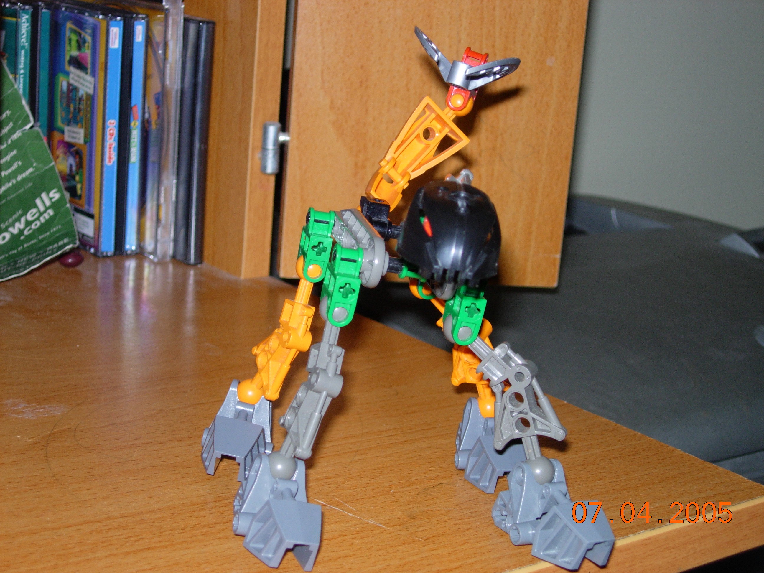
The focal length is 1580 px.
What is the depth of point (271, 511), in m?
0.462
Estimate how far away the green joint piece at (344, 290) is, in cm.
49.4
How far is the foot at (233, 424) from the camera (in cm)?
54.2
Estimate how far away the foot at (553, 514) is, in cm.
48.9
